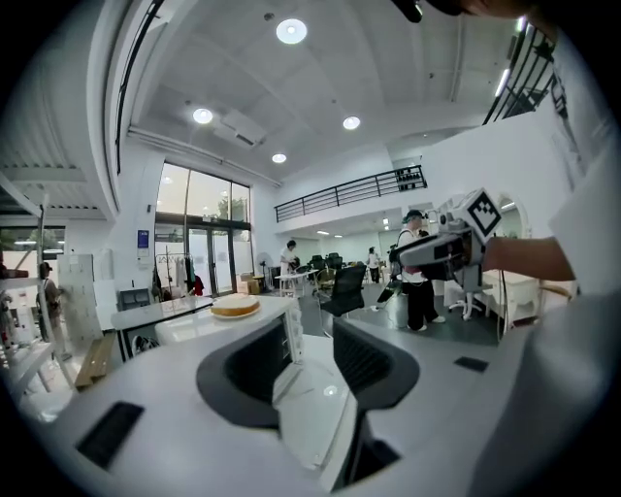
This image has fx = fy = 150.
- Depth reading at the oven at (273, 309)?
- about 1.5 ft
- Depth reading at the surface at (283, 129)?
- about 14.4 ft
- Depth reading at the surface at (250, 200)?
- about 19.2 ft
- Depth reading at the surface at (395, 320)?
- about 6.7 ft
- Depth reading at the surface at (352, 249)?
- about 26.1 ft
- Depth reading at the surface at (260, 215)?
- about 19.9 ft
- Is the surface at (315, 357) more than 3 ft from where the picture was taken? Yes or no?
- no
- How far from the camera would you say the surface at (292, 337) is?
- about 1.6 ft
